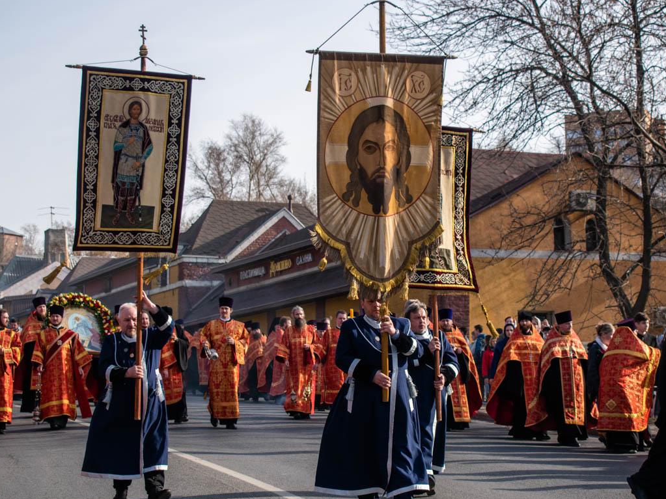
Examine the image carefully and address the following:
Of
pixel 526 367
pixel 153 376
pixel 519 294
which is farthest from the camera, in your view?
pixel 519 294

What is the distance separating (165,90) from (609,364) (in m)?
7.04

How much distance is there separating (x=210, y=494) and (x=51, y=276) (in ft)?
8.78

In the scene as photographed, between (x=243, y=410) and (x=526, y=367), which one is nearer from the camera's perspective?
(x=526, y=367)

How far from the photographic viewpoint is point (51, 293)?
75682 mm

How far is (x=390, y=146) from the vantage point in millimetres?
9231

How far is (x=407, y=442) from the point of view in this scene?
23.8 feet

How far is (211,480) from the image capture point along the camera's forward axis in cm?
957

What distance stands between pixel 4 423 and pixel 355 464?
33.4ft

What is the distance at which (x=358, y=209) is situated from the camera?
9060 millimetres

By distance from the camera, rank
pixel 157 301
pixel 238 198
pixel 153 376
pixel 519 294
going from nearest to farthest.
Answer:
1. pixel 153 376
2. pixel 519 294
3. pixel 157 301
4. pixel 238 198

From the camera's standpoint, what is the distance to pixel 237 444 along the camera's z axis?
13098 mm

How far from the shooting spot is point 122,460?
8.30m

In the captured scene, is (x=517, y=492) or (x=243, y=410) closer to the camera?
(x=517, y=492)

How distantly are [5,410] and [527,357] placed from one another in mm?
8321

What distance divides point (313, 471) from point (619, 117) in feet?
43.1

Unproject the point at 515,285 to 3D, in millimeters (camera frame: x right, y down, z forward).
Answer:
(6047, 1183, 32253)

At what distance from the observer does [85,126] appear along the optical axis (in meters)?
9.38

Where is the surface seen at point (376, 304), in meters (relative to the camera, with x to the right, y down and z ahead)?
(0.35, 0.44, 7.86)

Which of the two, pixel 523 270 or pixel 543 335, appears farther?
pixel 523 270

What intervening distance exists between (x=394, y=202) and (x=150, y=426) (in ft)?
9.81

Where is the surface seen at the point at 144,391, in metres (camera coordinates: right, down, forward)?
(-1.63, 1.24, 8.54)

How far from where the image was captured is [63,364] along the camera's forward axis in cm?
1544
